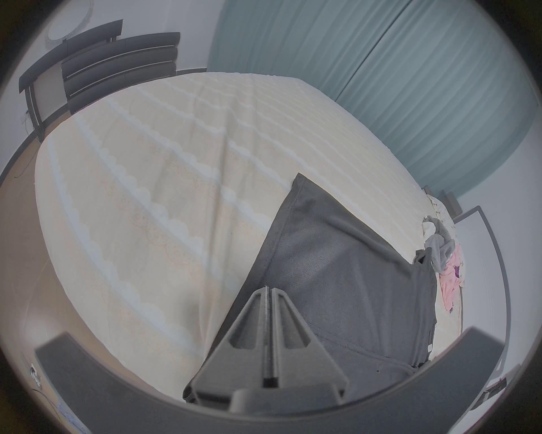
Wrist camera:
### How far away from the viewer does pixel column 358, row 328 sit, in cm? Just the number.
14.7

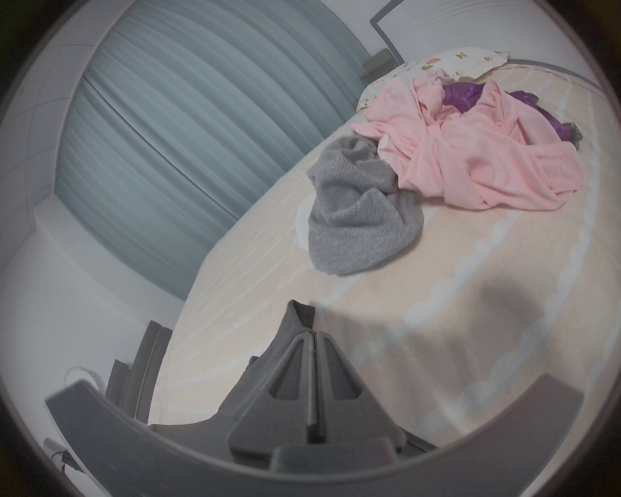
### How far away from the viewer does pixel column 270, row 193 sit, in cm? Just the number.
89.5

